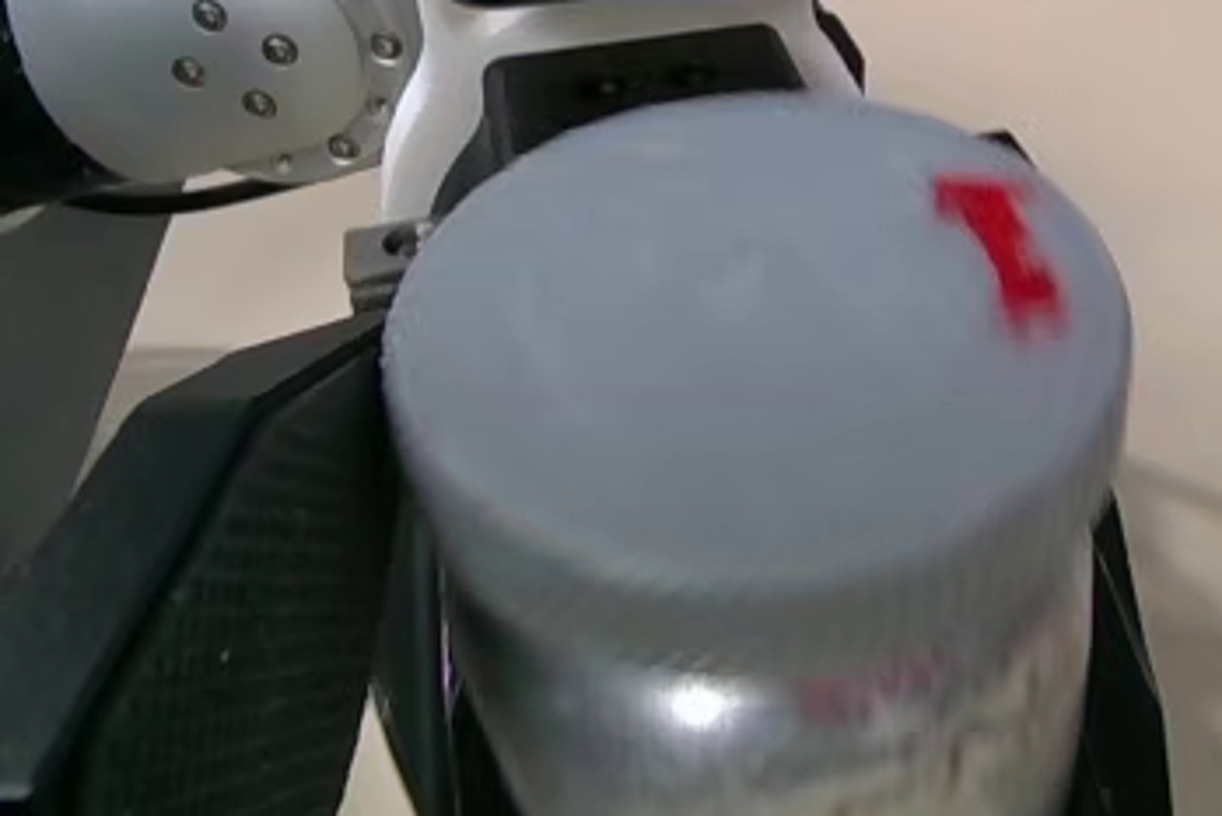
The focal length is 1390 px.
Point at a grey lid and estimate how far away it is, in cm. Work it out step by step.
Position in the image: (730, 400)
Edge pixels: (386, 381), (1125, 381)
Span in pixels = 1125 - 386 = 739 px
True span ≈ 4.5 cm
Distance from the camera = focal length · true span / span in pixels = 1390 · 4.5 / 739 = 8.5 cm
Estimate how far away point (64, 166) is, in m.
0.237
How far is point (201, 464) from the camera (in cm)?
6.9
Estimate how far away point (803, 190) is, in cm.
9.5
